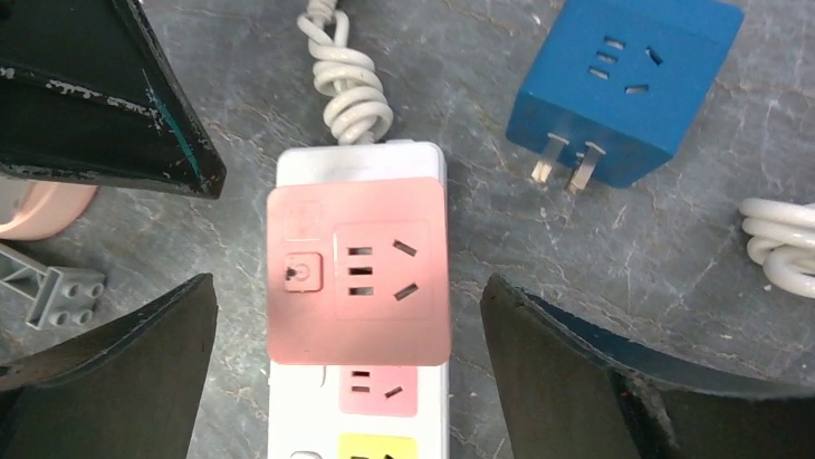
would 10 centimeters of forward travel leave the gripper short of the blue cube plug at 640,39

No

Quick one: is the blue cube plug at 640,39 leftward of the tool tip?

No

How far apart are the fingertips and the white power strip at 318,436 (centimetres)? Reply in plain English.

Close to 9.4 centimeters.

